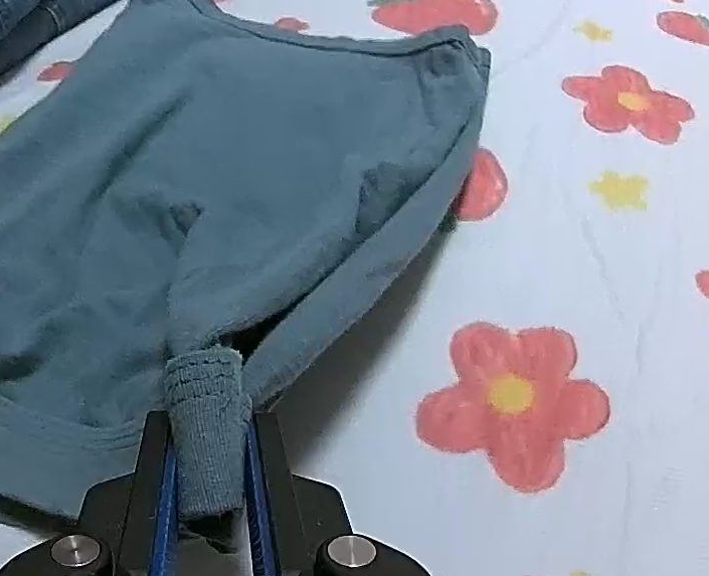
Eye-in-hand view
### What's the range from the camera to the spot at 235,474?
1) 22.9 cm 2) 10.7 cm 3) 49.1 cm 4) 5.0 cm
2) 10.7 cm

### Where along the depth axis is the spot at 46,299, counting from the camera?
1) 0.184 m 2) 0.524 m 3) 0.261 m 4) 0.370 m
1) 0.184 m

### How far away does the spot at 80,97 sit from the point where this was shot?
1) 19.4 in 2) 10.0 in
2) 10.0 in

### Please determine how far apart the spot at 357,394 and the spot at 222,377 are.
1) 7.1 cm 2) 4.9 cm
1) 7.1 cm

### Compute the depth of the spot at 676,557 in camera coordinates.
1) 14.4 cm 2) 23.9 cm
1) 14.4 cm

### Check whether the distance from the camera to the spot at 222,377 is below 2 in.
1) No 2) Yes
1) No

